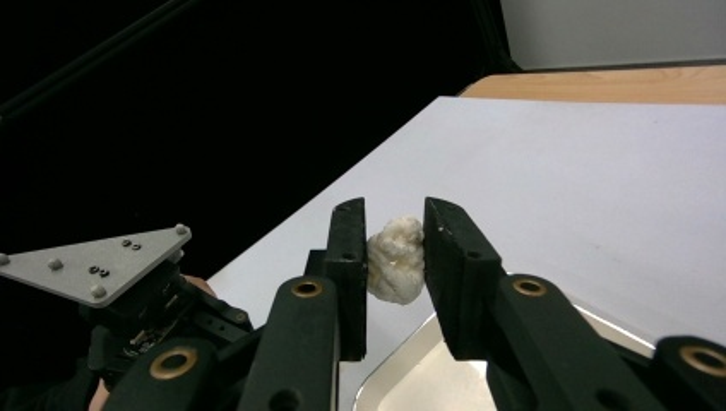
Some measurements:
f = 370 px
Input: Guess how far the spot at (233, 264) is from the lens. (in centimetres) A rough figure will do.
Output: 53 centimetres.
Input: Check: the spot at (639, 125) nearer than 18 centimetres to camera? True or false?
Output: False.
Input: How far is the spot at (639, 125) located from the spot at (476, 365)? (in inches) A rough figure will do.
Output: 10 inches.
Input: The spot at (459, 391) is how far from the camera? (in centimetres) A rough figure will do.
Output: 23 centimetres.
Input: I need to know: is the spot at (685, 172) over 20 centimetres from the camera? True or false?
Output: True.
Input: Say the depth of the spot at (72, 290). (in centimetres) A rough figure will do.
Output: 17 centimetres.
